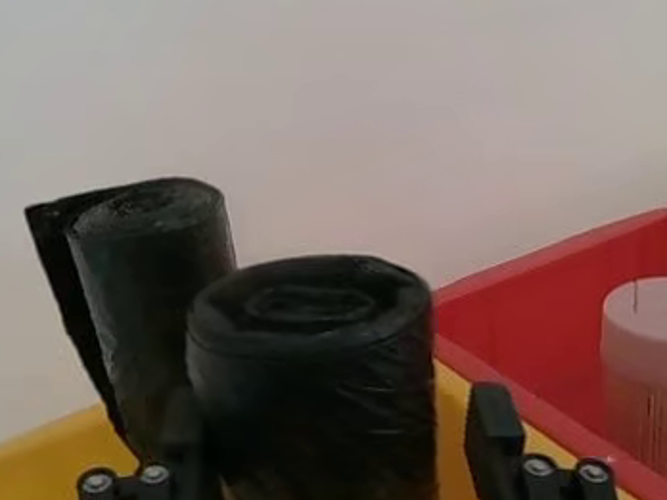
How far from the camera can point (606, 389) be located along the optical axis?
0.946ft

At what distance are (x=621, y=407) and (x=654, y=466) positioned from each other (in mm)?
26

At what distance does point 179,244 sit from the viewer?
7.89 inches

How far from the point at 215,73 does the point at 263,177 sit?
0.06 meters

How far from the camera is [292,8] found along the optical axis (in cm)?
38.5

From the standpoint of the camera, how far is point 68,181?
1.187ft

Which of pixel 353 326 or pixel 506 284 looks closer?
pixel 353 326

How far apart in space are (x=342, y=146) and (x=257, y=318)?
282 mm

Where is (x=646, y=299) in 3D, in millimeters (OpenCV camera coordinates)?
(118, 19, 285)

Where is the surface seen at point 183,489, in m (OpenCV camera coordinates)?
(-0.029, 0.046, 0.142)

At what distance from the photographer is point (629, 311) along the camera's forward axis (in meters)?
0.28

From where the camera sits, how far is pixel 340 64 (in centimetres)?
40.4

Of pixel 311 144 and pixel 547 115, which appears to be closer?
pixel 311 144

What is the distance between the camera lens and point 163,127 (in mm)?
374

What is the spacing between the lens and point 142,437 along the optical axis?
0.702 feet

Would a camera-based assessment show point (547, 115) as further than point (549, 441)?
Yes

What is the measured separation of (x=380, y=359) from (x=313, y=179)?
28.4cm

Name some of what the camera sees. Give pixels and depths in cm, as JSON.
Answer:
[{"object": "garbage bag", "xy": [315, 355], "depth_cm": 13.5}, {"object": "slimmer black roll", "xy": [131, 284], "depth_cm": 20.0}]
